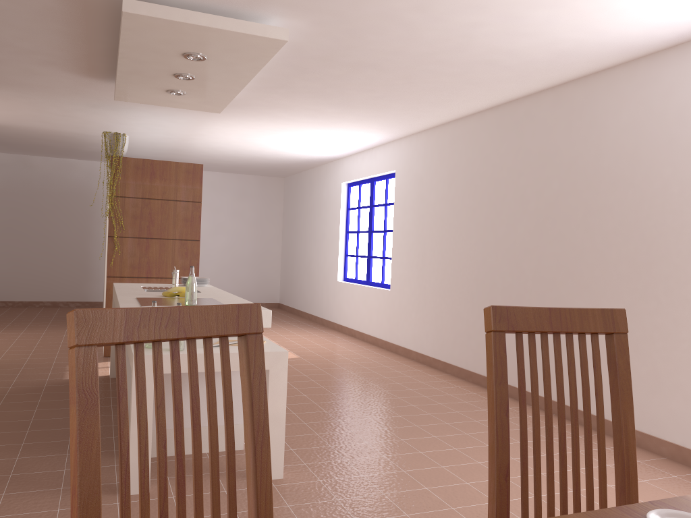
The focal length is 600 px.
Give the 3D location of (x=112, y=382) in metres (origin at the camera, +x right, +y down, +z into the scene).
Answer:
(-1.91, 1.01, 4.89)

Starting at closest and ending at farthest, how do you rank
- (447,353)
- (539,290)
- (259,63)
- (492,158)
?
(259,63), (539,290), (492,158), (447,353)

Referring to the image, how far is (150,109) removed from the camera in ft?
19.8

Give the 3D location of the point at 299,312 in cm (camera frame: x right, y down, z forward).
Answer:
(-78, 92, 1026)

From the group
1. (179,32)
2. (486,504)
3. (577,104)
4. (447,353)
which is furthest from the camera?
(447,353)

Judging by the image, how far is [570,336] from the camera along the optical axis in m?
1.33

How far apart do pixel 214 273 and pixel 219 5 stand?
806cm

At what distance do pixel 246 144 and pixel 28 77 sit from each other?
10.2 ft

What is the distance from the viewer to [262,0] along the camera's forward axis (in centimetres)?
324

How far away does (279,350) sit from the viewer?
3026 mm

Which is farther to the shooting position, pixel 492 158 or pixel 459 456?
pixel 492 158

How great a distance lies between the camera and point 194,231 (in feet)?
20.5

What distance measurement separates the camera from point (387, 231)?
747cm

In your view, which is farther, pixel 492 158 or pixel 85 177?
pixel 85 177

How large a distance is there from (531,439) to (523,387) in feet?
9.30

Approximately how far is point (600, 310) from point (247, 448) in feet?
2.72

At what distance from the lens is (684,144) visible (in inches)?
141

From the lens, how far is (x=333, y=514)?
263cm

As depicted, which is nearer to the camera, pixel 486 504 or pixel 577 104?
pixel 486 504

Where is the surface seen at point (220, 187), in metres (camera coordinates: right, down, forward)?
(-2.29, -1.32, 11.01)

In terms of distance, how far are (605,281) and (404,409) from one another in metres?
1.69

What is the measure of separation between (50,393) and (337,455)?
2416mm

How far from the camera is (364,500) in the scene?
9.19 feet
